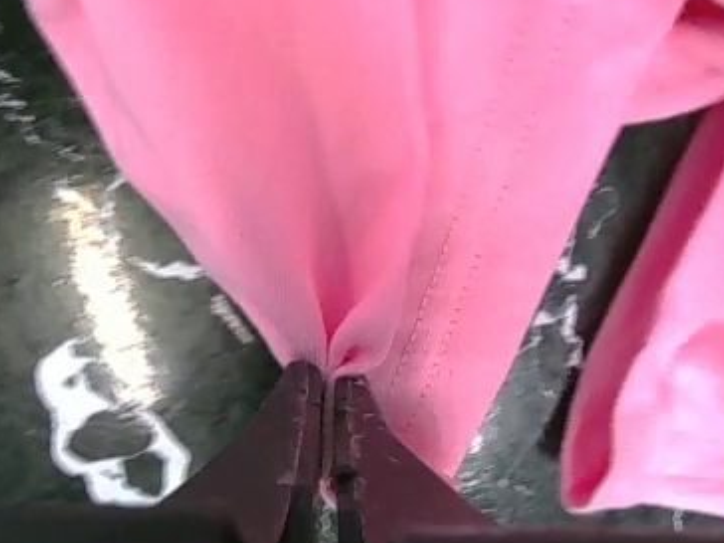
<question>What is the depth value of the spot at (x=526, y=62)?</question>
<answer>134mm</answer>
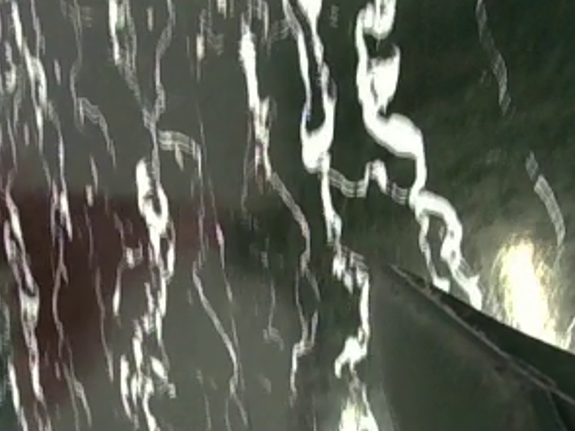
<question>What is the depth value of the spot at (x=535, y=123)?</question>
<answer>318mm</answer>
